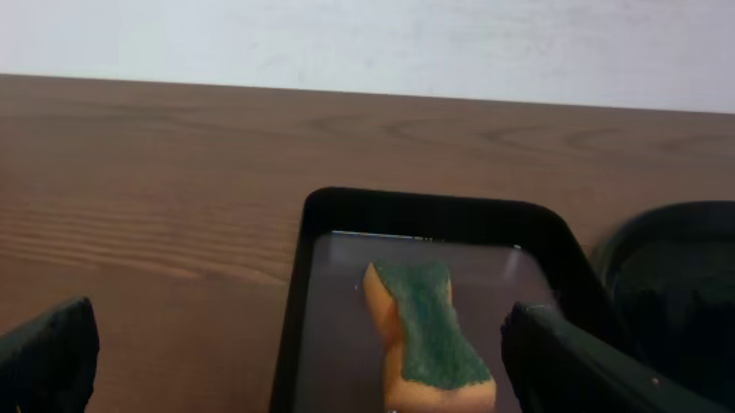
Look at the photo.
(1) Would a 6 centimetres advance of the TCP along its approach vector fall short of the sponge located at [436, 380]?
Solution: yes
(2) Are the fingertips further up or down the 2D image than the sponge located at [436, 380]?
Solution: up
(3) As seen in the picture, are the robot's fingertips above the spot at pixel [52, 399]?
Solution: yes
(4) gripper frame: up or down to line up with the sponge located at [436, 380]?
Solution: down
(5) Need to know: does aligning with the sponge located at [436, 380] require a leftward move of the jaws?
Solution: no
